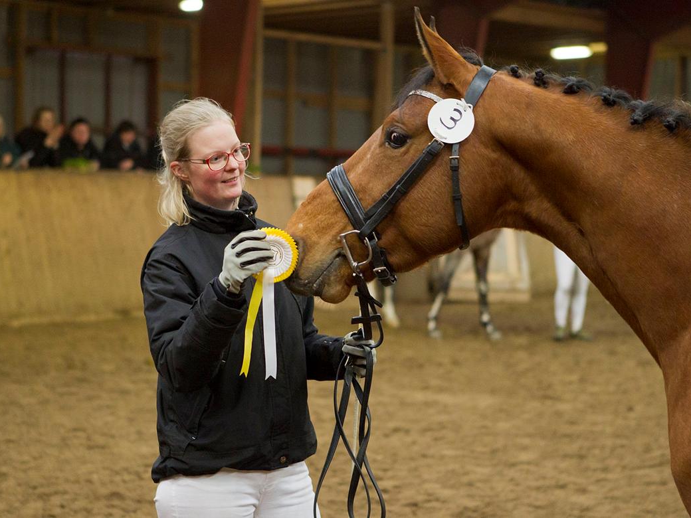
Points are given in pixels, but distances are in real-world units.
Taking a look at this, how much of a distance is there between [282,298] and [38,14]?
14952 millimetres

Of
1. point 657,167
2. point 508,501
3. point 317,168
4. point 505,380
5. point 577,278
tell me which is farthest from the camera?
point 317,168

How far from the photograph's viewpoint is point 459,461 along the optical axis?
17.7 feet

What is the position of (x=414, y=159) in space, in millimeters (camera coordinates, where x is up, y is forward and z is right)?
(270, 2249, 188)

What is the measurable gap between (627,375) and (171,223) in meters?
6.83

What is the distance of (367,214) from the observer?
225 cm

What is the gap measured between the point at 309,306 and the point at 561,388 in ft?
17.8

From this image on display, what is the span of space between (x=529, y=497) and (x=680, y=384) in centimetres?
283

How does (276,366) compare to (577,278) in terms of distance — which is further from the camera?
(577,278)

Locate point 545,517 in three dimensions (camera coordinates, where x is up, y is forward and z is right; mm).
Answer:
(-1360, 4392, 1051)

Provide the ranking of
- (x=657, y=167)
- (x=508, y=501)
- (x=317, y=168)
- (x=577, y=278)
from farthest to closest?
(x=317, y=168) > (x=577, y=278) > (x=508, y=501) > (x=657, y=167)

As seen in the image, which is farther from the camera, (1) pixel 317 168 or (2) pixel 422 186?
(1) pixel 317 168

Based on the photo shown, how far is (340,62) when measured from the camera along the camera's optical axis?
20.7m

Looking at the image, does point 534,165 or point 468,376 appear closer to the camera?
point 534,165

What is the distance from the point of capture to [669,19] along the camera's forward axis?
15295 millimetres

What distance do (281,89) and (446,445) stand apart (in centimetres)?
1503

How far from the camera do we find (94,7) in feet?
53.3

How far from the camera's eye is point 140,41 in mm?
17140

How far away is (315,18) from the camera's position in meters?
17.5

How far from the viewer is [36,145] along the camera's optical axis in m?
11.2

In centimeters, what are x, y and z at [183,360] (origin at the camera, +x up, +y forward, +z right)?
(-27, 221, -43)

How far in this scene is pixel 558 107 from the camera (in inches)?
88.0

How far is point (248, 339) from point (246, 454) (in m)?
0.35
